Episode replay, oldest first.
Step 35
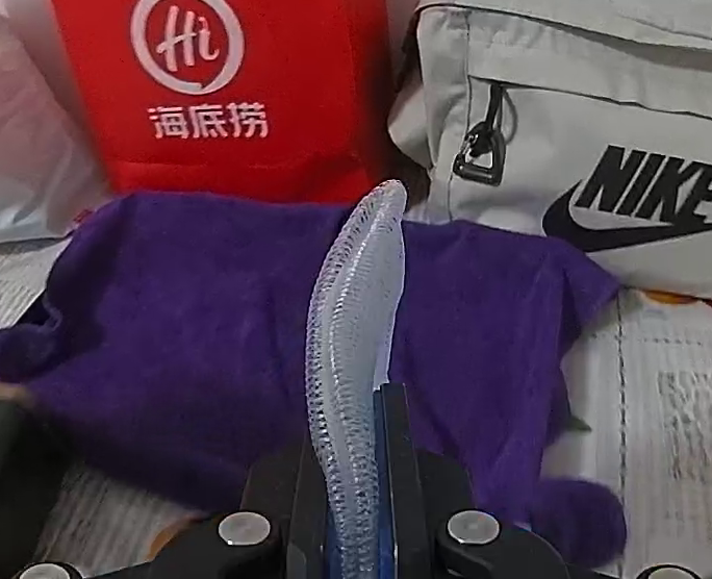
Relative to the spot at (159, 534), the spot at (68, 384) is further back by 0.069 m.
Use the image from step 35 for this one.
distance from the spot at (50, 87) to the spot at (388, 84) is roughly 0.323 m
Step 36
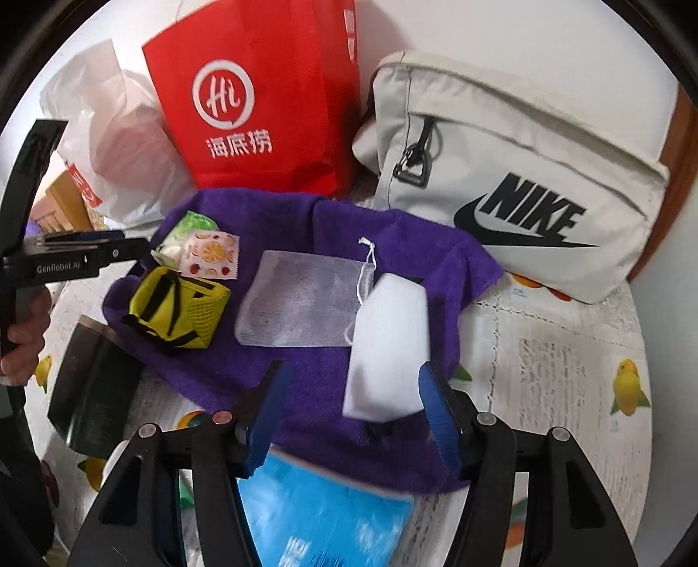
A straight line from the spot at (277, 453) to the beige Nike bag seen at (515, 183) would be 0.247 m long.
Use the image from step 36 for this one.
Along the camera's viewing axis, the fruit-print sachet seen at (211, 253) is 0.250 m out.
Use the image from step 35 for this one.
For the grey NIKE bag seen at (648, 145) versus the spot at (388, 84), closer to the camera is the grey NIKE bag seen at (648, 145).
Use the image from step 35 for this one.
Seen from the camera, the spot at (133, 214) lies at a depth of 0.475 m.
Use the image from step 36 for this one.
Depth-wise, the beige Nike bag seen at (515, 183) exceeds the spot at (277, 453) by 0.056 m.
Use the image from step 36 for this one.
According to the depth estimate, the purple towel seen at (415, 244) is 0.228 m from the camera.
